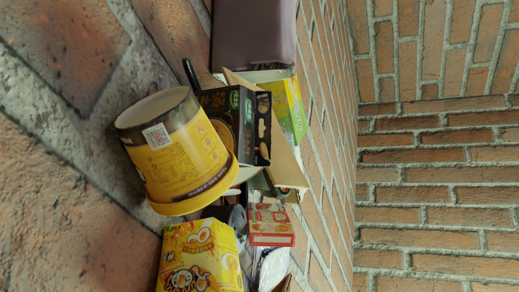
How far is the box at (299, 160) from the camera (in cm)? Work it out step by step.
Edge pixels: (299, 145), (292, 204)
Physical size: about 16.2 cm
Size in pixels = sqrt((299 - 292)^2 + (204 - 145)^2) = 59 px
Focal length: about 370 px
Depth = focal length * physical size / size in pixels = 370 * 16.2 / 59 = 101.6 cm
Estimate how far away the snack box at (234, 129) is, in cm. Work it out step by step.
Edge pixels: (240, 85), (240, 165)
Physical size: about 11.7 cm
Size in pixels = 165 - 85 = 80 px
Depth = focal length * physical size / size in pixels = 370 * 11.7 / 80 = 54.1 cm
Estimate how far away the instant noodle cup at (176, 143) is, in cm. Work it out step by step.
Edge pixels: (152, 94), (204, 207)
Physical size: about 14.6 cm
Size in pixels = sqrt((204 - 152)^2 + (207 - 94)^2) = 124 px
Depth = focal length * physical size / size in pixels = 370 * 14.6 / 124 = 43.6 cm
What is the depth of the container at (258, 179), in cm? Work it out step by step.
Edge pixels: (291, 132), (249, 189)
Physical size: about 14.4 cm
Size in pixels = sqrt((291 - 249)^2 + (189 - 132)^2) = 71 px
Depth = focal length * physical size / size in pixels = 370 * 14.4 / 71 = 75.0 cm
